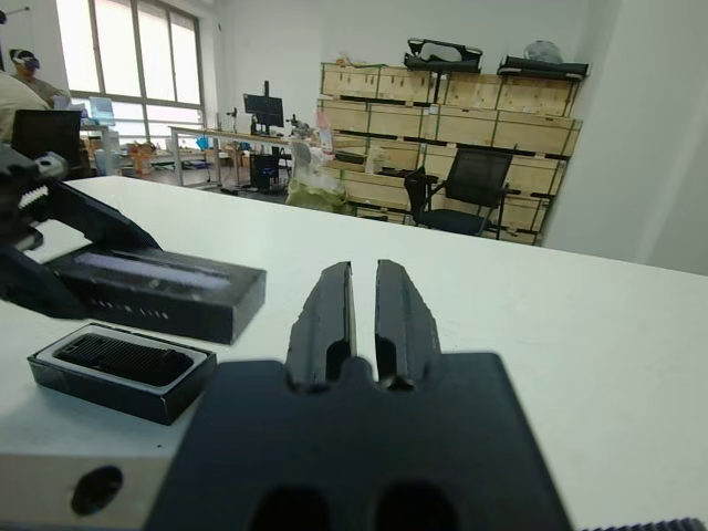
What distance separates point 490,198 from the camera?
2.314 meters

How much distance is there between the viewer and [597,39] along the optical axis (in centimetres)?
223.9

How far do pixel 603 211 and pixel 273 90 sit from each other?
13.379 ft

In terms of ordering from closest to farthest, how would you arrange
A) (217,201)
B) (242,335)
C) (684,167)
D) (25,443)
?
(25,443) < (242,335) < (217,201) < (684,167)

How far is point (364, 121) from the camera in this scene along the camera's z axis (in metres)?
3.045

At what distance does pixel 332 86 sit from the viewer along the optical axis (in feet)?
10.090

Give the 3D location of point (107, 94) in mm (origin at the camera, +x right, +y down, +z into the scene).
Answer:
(-3138, -2306, 3916)

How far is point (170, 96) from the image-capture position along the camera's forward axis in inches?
185.54

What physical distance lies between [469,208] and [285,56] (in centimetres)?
331.0

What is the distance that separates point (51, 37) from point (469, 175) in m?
4.114

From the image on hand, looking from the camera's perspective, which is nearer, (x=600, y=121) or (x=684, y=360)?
(x=684, y=360)

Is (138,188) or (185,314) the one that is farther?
(138,188)

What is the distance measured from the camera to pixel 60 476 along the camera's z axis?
0.159 metres

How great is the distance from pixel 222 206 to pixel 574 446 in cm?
70.8

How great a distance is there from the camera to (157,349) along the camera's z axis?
0.740 ft

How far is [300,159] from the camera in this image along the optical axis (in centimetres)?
283.5

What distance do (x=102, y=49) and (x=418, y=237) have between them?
17.090ft

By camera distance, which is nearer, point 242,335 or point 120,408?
point 120,408

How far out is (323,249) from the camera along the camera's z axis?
515 mm

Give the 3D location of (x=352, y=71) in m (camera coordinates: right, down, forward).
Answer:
(-0.122, -1.931, 2.974)

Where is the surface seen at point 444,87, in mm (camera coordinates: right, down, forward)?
(663, -1658, 2770)

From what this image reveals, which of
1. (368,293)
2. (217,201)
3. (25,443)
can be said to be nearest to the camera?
(25,443)

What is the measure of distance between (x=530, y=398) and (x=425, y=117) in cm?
288.4
